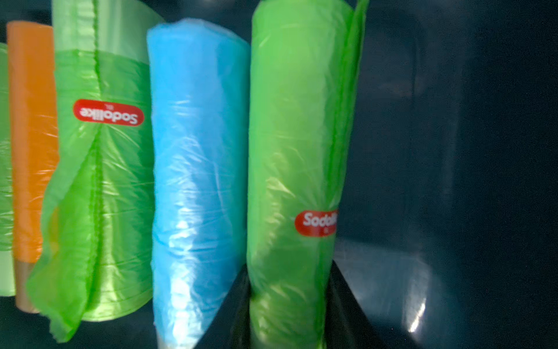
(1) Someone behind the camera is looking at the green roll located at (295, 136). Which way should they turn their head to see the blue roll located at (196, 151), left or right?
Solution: Left.
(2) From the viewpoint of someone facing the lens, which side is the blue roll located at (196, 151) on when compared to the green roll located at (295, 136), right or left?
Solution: Right.
